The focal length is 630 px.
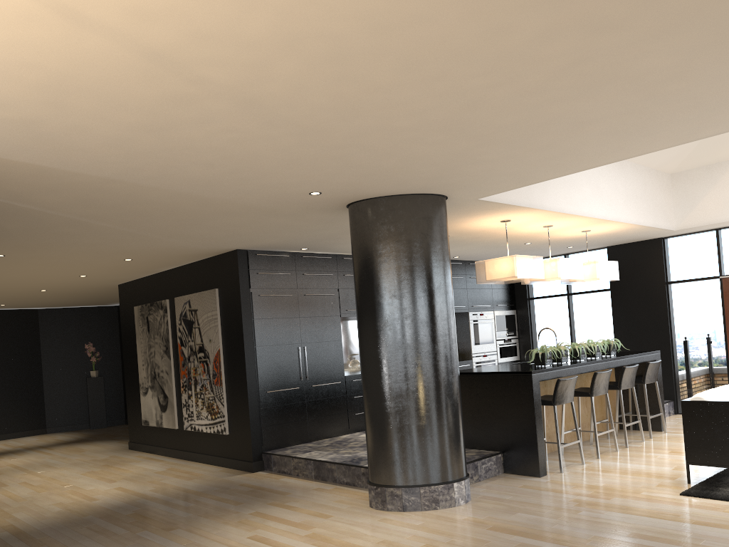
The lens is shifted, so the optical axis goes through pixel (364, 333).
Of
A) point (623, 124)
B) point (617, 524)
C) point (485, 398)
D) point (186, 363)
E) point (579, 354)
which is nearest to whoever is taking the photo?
point (623, 124)

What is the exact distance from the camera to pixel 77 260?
25.0ft

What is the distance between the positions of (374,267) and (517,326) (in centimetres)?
675

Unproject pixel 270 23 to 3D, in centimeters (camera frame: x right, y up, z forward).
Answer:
(-36, 118, 240)

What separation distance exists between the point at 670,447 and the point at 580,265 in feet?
7.77

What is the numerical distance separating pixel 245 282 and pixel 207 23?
546 centimetres

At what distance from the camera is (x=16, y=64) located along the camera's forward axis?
257 cm

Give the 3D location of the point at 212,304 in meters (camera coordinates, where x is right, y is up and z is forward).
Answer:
(-1.96, 0.38, 8.11)

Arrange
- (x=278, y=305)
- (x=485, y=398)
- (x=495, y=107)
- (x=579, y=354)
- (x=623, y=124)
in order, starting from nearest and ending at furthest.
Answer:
1. (x=495, y=107)
2. (x=623, y=124)
3. (x=485, y=398)
4. (x=579, y=354)
5. (x=278, y=305)

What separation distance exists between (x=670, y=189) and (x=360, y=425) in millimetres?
5570

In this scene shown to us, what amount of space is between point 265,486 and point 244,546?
6.63 feet

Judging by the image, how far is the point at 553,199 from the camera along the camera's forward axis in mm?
6799

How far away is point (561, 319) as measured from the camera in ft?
36.4

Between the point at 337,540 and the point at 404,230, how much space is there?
2.61m

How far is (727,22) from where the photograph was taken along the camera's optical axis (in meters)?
2.68

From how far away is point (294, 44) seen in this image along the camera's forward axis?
258 centimetres

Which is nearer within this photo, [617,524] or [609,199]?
[617,524]

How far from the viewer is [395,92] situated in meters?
3.16

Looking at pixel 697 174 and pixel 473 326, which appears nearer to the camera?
pixel 697 174

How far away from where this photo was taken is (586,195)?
24.0ft

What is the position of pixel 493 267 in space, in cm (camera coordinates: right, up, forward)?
(143, 73, 696)

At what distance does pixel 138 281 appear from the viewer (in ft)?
32.2
